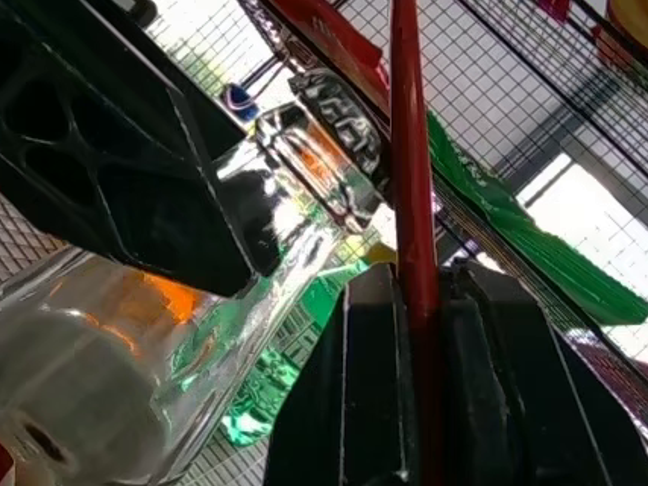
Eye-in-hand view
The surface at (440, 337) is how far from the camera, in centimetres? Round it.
8 centimetres
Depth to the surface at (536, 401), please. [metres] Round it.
0.06 metres
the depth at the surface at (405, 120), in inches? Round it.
3 inches
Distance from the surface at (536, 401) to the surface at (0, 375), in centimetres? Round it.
8 centimetres
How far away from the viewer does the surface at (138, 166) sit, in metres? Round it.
0.08 metres
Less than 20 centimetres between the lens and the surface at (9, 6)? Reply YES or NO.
YES
